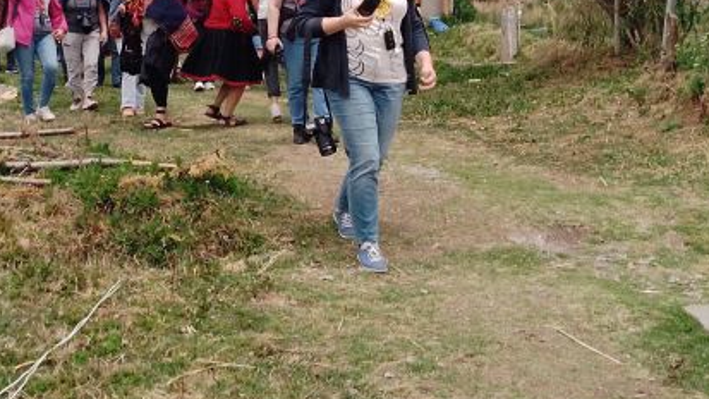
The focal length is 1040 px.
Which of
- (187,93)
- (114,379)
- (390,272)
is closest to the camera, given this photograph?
(114,379)

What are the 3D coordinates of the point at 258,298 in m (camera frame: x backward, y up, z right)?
(-4.61, -0.43, -0.43)

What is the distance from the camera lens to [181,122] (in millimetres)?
9388

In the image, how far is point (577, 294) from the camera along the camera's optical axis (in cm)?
485

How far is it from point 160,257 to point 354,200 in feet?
3.26

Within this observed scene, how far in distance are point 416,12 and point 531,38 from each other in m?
10.3

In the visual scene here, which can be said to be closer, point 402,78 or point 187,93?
point 402,78

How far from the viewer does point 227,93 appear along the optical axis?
374 inches

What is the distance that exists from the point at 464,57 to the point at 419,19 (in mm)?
11742

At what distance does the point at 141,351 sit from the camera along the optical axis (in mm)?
3864

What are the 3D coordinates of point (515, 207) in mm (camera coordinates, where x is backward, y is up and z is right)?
(-6551, -40, 985)

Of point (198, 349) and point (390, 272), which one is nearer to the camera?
point (198, 349)

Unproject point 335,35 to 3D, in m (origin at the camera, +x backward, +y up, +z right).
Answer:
(-4.93, 0.78, -0.09)

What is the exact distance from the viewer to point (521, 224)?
6.16 meters

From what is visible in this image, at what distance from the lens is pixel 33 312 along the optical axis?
13.9ft

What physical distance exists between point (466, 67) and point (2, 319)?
11036mm

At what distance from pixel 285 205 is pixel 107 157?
1.11 meters

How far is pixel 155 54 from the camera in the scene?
9.08 metres

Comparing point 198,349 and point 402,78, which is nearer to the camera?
point 198,349

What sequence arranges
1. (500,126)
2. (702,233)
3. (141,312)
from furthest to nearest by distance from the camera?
(500,126) > (702,233) > (141,312)

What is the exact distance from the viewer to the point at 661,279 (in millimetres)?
5221

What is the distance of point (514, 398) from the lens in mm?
3645

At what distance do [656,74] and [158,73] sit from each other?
473 centimetres
